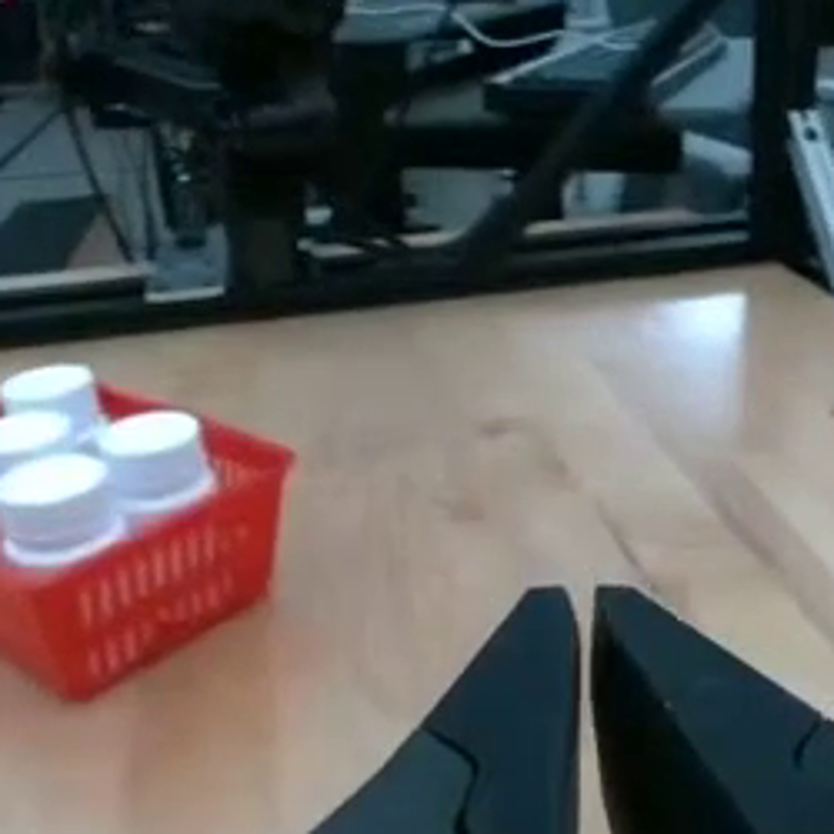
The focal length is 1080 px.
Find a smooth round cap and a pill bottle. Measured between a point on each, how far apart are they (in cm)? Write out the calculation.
Smooth round cap: at (51, 388), depth ≈ 42.9 cm
Pill bottle: at (58, 518), depth ≈ 35.4 cm
Difference across the image ≈ 5.6 cm
Depth difference = 42.9 - 35.4 = 7.5 cm
Total distance = sqrt(difference across the image^2 + depth difference^2) = sqrt(5.6^2 + 7.5^2) = 9.4 cm
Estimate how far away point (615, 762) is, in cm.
9.4
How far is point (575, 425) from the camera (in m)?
0.546
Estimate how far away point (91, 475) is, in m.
0.360
